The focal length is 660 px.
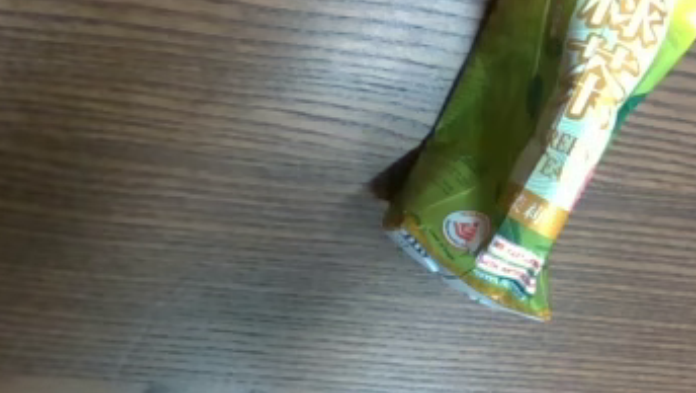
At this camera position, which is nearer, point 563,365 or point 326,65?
point 326,65

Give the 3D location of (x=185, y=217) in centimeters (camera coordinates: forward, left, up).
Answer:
(23.3, 5.7, -0.8)

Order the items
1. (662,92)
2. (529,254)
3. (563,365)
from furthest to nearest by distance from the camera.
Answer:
(563,365)
(662,92)
(529,254)

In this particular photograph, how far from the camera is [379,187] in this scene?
9.30 inches

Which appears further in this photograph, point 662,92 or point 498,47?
point 662,92

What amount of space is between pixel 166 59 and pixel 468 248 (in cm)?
11.7

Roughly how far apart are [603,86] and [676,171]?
93 mm

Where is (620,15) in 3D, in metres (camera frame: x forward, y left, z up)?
(0.173, -0.072, 0.047)

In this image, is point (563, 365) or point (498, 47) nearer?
point (498, 47)

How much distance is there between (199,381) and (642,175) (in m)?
0.184

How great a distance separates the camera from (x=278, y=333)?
0.246 m

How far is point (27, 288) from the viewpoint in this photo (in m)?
0.235

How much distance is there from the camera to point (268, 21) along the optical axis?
0.221 m

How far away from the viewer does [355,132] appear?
23.1cm

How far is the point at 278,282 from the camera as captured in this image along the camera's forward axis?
0.242 metres

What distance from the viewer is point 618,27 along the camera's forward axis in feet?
0.567

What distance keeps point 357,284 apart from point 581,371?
3.96 inches

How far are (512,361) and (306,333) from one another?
0.273ft

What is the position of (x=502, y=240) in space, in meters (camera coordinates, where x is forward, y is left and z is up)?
(0.177, -0.042, -0.012)

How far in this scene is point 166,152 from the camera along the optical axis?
0.228 m

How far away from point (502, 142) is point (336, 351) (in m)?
0.106

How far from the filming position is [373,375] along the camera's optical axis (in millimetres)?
253

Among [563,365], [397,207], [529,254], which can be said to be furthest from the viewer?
[563,365]
